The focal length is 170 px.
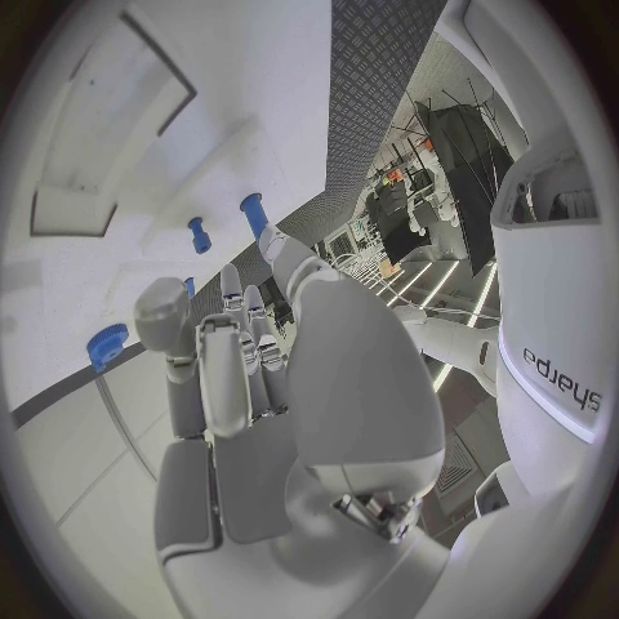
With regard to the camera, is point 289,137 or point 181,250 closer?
point 289,137

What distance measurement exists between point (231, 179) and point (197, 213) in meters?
0.032

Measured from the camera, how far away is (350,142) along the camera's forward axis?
0.473 ft

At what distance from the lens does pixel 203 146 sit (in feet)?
0.208

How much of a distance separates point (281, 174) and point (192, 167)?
0.079 m

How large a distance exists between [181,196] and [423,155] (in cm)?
251.6

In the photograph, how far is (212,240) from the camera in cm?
15.3

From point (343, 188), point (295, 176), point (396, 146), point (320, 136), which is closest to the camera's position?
point (320, 136)

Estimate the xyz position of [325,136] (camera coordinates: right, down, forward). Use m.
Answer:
(0.017, -0.110, 0.112)

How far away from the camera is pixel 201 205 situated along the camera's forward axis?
0.101 m

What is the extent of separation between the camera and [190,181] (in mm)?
76

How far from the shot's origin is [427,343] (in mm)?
390

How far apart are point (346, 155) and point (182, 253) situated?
0.619 ft

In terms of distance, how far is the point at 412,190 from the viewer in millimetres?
1728

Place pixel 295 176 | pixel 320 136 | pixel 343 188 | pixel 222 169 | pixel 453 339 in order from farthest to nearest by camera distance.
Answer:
pixel 453 339
pixel 343 188
pixel 295 176
pixel 320 136
pixel 222 169

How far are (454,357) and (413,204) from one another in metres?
2.131

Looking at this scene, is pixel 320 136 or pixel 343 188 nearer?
pixel 320 136

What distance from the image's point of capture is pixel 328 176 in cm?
19.0

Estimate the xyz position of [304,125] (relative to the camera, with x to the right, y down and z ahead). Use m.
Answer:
(0.001, -0.098, 0.092)

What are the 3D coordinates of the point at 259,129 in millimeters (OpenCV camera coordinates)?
(-25, -81, 77)

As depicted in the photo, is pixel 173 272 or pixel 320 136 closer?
pixel 320 136

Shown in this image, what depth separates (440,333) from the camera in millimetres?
364

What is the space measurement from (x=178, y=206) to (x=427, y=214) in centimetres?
249.7
